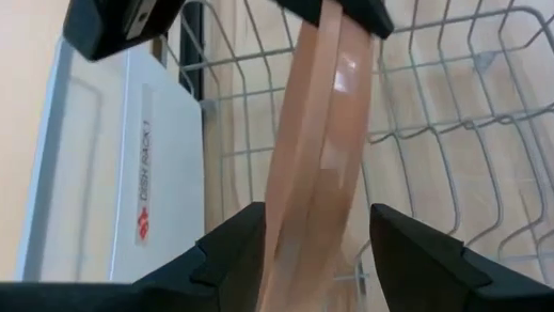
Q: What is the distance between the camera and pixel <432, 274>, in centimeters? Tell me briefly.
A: Close to 6.7 cm.
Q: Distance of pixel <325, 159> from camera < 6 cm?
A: nope
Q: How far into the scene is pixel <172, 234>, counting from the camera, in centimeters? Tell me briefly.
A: 22.4 cm or so.
